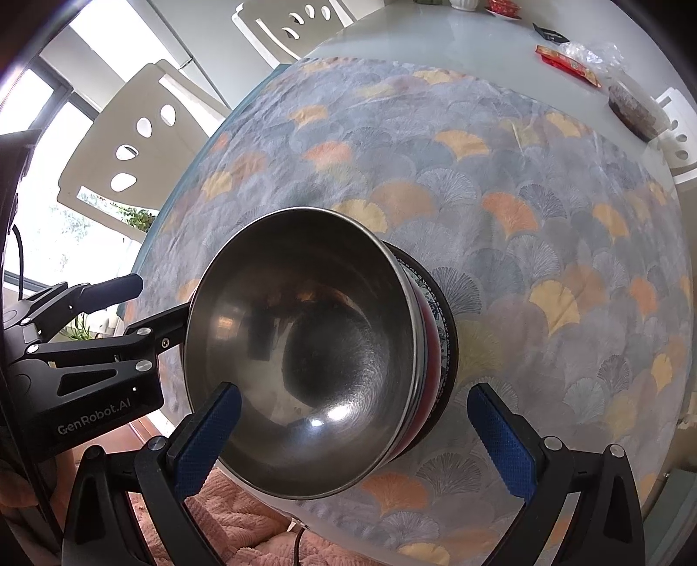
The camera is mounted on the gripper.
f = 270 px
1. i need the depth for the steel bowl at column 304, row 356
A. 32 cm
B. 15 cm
B.
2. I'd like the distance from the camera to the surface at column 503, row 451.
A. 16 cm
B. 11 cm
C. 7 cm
C.
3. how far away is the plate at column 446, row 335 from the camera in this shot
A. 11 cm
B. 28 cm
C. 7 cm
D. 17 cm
D.
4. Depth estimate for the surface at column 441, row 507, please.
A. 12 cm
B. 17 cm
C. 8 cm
B.
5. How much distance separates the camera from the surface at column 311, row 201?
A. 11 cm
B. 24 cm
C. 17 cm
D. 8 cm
B.
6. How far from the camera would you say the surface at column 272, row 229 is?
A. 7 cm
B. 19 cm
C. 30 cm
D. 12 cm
D.
